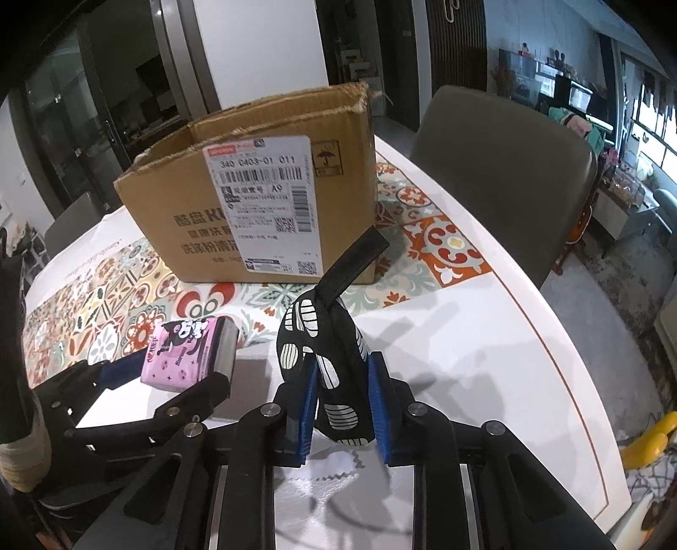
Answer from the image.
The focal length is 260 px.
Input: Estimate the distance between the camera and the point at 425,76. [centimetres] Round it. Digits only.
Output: 175
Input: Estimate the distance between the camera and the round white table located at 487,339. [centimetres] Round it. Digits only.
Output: 18
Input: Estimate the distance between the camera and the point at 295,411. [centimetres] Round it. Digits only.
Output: 8
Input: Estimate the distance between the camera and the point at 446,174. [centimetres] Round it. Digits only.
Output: 40
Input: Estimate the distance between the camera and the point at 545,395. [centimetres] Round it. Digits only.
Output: 14
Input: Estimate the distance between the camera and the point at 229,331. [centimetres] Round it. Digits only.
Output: 16
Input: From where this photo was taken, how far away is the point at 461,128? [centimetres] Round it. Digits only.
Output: 34
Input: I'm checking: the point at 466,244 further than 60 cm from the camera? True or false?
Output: false
